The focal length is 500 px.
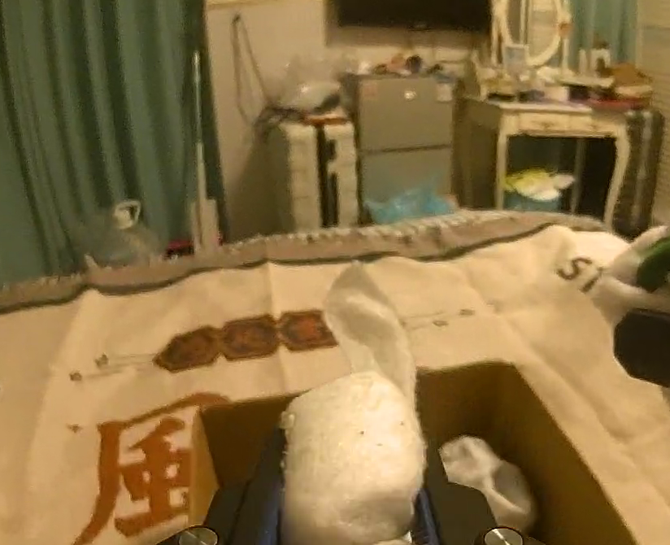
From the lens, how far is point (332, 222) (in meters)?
1.959

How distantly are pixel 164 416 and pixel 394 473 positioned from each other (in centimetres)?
38.7

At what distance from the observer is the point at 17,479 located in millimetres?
350

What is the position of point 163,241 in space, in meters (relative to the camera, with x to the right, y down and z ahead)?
(-0.790, -0.150, 2.220)

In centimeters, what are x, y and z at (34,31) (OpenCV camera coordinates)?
(-128.2, -106.8, 169.7)

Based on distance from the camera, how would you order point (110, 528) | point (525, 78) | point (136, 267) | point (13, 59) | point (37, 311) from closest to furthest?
point (110, 528)
point (37, 311)
point (136, 267)
point (13, 59)
point (525, 78)

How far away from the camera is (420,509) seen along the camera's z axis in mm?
87

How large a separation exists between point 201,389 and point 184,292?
181mm

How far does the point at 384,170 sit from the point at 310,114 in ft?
1.194

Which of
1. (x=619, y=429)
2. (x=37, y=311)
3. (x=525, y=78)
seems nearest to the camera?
(x=619, y=429)

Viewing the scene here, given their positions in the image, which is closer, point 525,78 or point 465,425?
point 465,425

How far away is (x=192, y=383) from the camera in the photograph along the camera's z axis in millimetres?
466

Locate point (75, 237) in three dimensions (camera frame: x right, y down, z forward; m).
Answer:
(-1.183, -0.179, 2.077)

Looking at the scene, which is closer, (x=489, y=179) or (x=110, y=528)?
(x=110, y=528)

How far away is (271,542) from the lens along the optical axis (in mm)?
81

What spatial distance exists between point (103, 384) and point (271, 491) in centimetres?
44.7

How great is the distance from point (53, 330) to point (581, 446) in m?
0.581

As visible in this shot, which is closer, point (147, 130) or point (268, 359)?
point (268, 359)

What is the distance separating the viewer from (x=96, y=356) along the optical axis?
503mm

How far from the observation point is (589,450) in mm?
362

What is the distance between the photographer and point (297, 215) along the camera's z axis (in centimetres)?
191.5

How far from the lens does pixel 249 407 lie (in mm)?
306

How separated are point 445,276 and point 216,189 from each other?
1746 mm
